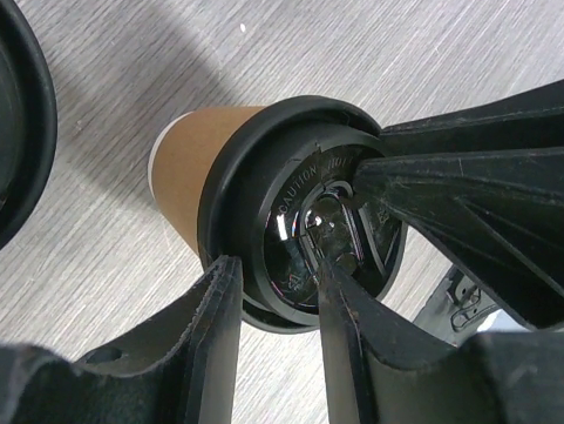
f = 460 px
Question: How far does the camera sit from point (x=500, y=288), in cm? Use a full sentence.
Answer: Relative to the camera, point (x=500, y=288) sits at a depth of 15.1 centimetres.

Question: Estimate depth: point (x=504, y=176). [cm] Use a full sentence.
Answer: Point (x=504, y=176) has a depth from the camera of 12.3 centimetres.

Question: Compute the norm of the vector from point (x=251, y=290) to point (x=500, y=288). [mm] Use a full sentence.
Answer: Point (x=251, y=290) and point (x=500, y=288) are 82 millimetres apart.

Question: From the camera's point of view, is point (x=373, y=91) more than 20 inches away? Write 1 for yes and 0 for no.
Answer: 0

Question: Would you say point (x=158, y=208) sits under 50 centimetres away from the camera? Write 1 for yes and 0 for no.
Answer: 1

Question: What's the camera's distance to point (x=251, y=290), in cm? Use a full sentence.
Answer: Measured from the camera, point (x=251, y=290) is 15.2 centimetres away.

